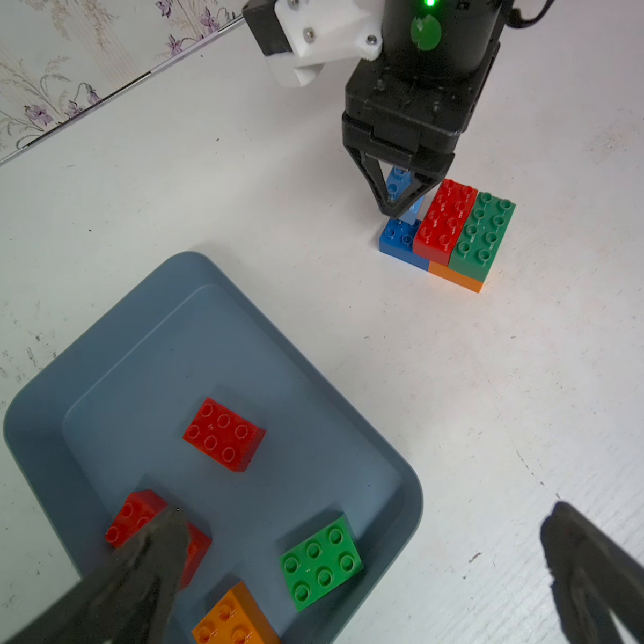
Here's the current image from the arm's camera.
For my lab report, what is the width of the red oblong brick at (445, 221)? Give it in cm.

About 3.2 centimeters

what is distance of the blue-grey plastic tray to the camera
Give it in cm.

About 28.7 centimeters

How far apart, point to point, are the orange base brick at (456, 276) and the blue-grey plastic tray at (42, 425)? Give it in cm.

About 35.3 centimeters

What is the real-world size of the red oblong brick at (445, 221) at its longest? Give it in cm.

About 6.7 centimeters

